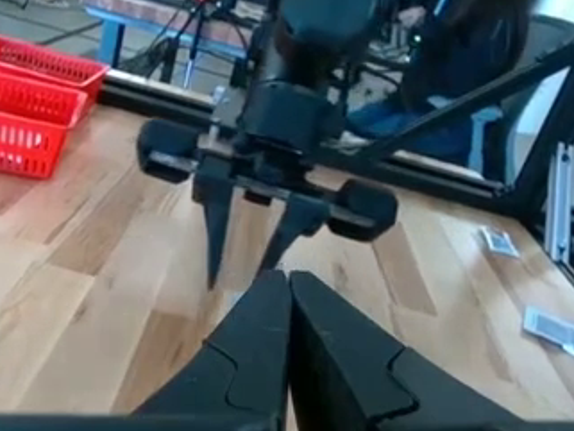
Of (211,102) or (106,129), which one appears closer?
(106,129)

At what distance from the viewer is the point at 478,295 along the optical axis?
1.842ft

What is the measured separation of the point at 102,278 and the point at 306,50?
0.21 m

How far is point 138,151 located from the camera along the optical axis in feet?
1.31

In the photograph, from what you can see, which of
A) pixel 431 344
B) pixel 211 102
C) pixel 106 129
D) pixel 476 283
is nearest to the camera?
pixel 431 344

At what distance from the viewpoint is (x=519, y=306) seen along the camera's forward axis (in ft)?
1.87

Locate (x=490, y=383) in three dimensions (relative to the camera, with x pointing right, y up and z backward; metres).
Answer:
(0.148, -0.123, -0.437)

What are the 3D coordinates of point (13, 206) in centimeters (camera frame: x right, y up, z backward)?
(-22.2, 0.7, -45.3)

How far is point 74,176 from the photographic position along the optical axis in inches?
21.02

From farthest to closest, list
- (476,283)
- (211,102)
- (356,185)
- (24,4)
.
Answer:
(24,4) → (211,102) → (476,283) → (356,185)

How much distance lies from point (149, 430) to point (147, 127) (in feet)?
1.25

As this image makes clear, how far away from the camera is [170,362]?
351 mm

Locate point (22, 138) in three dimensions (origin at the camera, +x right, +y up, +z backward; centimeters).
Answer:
(-22.9, 6.6, -48.2)

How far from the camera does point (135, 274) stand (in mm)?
423

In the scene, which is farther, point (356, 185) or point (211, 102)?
point (211, 102)

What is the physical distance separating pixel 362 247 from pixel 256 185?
0.663ft

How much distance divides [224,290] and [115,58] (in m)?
1.50

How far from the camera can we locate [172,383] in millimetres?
64

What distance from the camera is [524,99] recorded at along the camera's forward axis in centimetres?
84.8

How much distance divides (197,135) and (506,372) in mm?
295

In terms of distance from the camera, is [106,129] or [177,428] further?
[106,129]

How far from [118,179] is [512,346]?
0.38 m

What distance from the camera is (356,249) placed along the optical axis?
0.58 m
